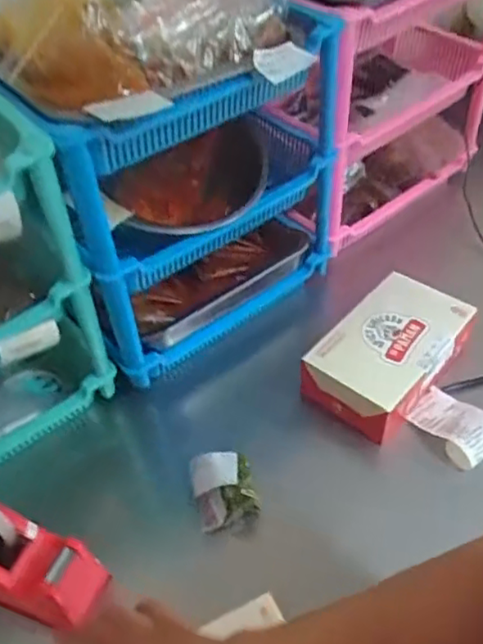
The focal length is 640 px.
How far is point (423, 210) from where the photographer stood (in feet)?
3.07

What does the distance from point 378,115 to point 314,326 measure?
29.2 centimetres

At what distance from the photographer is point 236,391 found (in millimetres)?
815

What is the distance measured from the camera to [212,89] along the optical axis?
21.75 inches

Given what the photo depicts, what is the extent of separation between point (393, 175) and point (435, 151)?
86mm

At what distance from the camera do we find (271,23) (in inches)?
23.36

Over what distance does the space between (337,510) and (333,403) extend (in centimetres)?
28.6

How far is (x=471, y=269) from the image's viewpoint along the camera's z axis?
1086 millimetres

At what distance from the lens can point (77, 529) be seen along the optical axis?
887 millimetres

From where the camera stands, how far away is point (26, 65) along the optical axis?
51.8 centimetres

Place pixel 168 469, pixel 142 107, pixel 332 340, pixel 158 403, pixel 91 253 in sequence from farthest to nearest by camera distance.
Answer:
pixel 168 469 > pixel 158 403 > pixel 332 340 > pixel 91 253 > pixel 142 107

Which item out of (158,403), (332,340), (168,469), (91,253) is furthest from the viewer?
(168,469)

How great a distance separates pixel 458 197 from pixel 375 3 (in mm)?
397

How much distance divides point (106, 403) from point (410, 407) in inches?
13.38

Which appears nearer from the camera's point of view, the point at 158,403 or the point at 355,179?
the point at 158,403

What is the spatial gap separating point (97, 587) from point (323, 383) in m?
0.29

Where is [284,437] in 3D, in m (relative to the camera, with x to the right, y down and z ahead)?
(0.058, 0.155, 0.852)

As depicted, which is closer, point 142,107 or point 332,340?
point 142,107

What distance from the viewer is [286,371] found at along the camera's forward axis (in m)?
0.84

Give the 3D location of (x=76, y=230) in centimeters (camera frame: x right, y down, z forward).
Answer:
(-14.0, -7.8, 54.5)

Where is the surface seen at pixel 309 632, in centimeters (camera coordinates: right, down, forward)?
(4.1, 18.5, 37.5)

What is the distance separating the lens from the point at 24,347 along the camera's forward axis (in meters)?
0.56

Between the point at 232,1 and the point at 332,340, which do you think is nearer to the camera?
the point at 232,1
